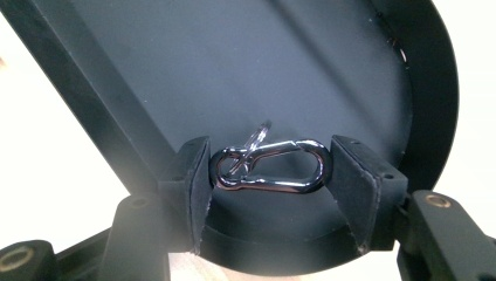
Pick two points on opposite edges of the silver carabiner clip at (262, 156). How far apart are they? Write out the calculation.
Actual span ≈ 4.4 cm
Endpoints: (214, 154), (330, 159)
Span in the image = √((330 - 214)² + (159 - 154)²) = 116 px
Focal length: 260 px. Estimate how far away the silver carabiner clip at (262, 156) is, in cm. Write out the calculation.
Distance = focal length · actual span / span in the image = 260 · 4.4 / 116 = 9.9 cm
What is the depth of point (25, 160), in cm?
13.8
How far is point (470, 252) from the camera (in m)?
0.050
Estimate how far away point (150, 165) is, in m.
0.138
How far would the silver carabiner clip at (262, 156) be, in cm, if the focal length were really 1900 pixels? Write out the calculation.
Distance = focal length · actual span / span in the image = 1900 · 4.4 / 116 = 72.1 cm
